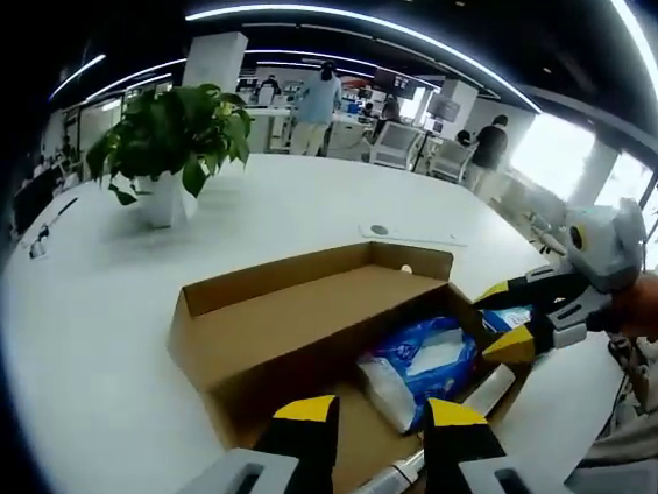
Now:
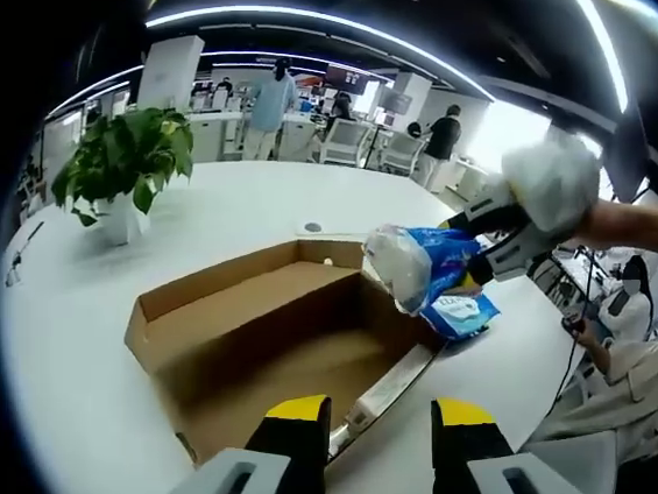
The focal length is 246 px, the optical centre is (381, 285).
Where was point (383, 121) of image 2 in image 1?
[432, 128]
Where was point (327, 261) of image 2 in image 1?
[405, 268]
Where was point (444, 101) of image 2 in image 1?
[490, 111]
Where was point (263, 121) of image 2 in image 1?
[311, 120]
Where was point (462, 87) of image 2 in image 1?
[509, 98]
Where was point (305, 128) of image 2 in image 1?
[354, 129]
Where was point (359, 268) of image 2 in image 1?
[446, 280]
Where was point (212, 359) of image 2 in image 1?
[277, 375]
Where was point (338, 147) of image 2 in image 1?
[388, 150]
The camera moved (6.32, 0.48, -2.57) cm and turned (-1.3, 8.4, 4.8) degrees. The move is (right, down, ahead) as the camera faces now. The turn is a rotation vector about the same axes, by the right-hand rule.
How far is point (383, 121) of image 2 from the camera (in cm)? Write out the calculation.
In image 1: (432, 128)
Lens distortion: too large to triangulate
Depth by eye ≈ 298.7 cm
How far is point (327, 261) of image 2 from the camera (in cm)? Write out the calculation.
In image 1: (405, 268)
Lens distortion: small
With the camera's turn undone = (405, 268) rotated by (1.3, -8.4, -4.8) degrees = (367, 262)
Disparity in x = 367 − 327 = 40 px
Pixels from centre = 367 − 381 = -14 px
Depth = (focal length × move right − pixels from centre × move ahead) / disparity = (246 × 6.32 − (-14) × (-2.57)) / 40 = (1554.72 − 35.98) / 40 = 1518.74 / 40 = 38.0 cm
